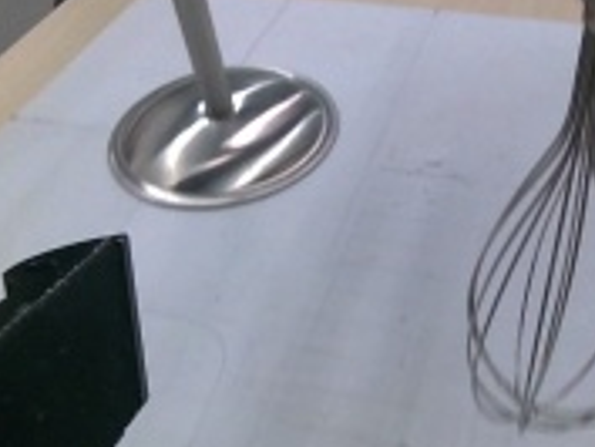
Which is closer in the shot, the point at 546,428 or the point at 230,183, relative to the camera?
the point at 546,428

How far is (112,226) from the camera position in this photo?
1.453 feet

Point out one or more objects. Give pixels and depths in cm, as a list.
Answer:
- whisk (563,260): 37.2 cm

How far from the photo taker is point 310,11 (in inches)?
23.34

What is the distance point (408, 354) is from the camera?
1.140 feet

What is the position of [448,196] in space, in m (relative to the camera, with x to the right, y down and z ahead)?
(0.089, -0.016, 0.421)

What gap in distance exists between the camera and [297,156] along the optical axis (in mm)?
460

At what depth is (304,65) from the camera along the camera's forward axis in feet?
1.766

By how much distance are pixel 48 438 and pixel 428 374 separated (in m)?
0.279

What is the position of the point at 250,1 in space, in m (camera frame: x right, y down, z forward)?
(-0.036, -0.182, 0.614)

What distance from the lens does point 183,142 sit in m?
0.482

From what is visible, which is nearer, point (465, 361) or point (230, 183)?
point (465, 361)

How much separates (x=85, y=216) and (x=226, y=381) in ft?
0.507

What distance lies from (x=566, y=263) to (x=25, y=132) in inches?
14.31

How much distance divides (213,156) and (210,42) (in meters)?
0.070

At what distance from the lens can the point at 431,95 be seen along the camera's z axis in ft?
1.616

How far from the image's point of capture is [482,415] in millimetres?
318

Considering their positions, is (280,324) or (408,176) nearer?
(280,324)
